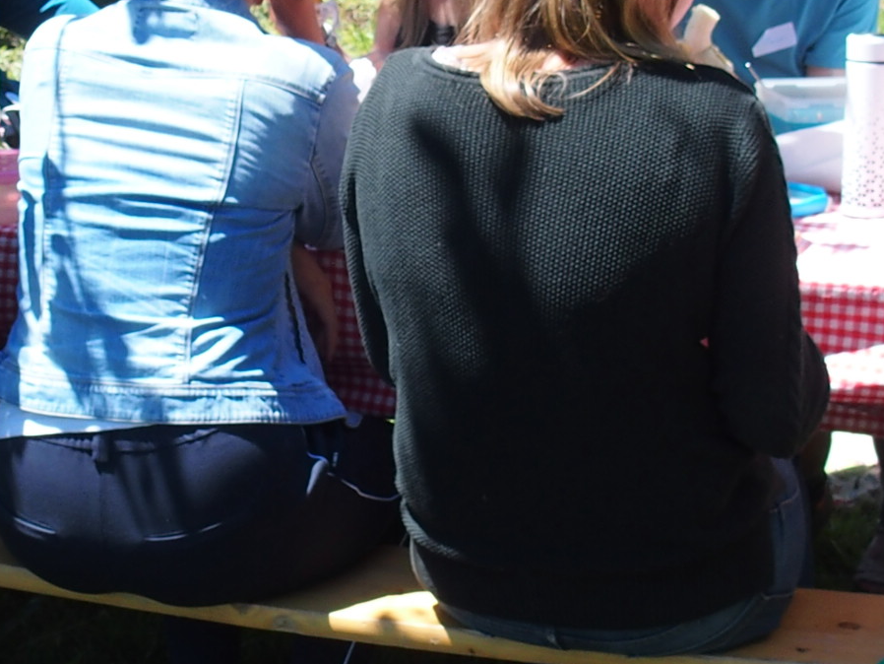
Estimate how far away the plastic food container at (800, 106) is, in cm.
313.1
